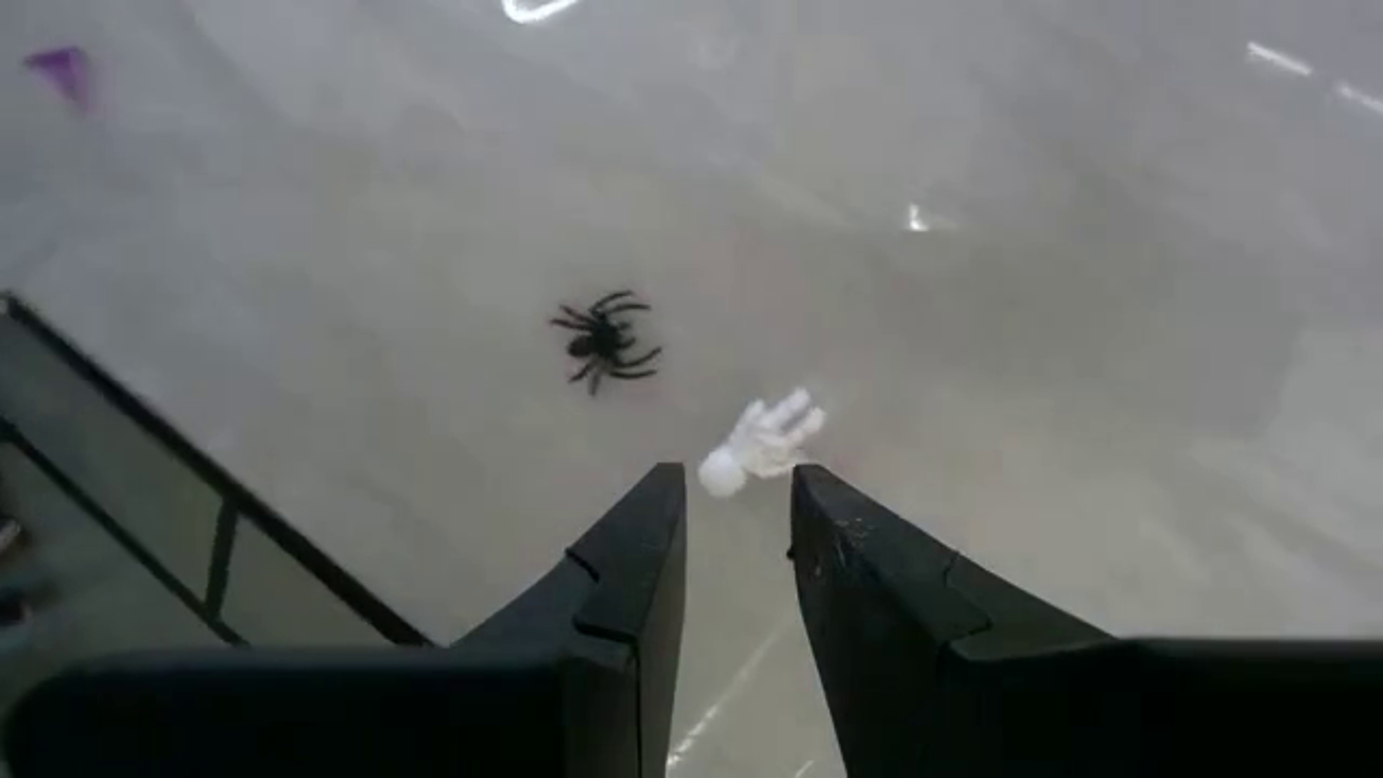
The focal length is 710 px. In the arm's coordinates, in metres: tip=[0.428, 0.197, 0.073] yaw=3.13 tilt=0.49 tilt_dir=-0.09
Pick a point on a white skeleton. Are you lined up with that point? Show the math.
White skeleton: at (761, 450)
Where the gripper would land: (868, 389)
Gap right in the image ≈ -0.025 m
Gap up in the image ≈ -0.019 m
Image right, in the arm's axes = (cos(yaw), sin(yaw)) = (cos(3.13), sin(3.13)) = (-1.000, 0.012)
Image up, in the arm's axes = (-sin(yaw), cos(yaw)) = (-0.012, -1.000)
Move = gap right · image right + gap up · image up = -0.025 · (-1.000, 0.012) + (-0.019) · (-0.012, -1.000) = (0.025, 0.019) m
Target = tip + move = (0.428, 0.197) + (0.025, 0.019) = (0.453, 0.216) m
Distance to move = √(0.025² + 0.019²) = 0.031 m
Lined up (within 0.02 m)? 0.031 ≥ 0.02, so no
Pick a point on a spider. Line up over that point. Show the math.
Spider: at (601, 342)
Where the gripper would land: (868, 389)
Gap right in the image ≈ -0.072 m
Gap up in the image ≈ 0.003 m
Image right, in the arm's axes = (cos(yaw), sin(yaw)) = (cos(3.13), sin(3.13)) = (-1.000, 0.012)
Image up, in the arm's axes = (-sin(yaw), cos(yaw)) = (-0.012, -1.000)
Move = gap right · image right + gap up · image up = -0.072 · (-1.000, 0.012) + 0.003 · (-0.012, -1.000) = (0.072, -0.004) m
Target = tip + move = (0.428, 0.197) + (0.072, -0.004) = (0.500, 0.193) m
Distance to move = √(0.072² + (-0.004)²) = 0.072 m
Lined up before the move (within 0.02 m)? 0.072 ≥ 0.02, so no
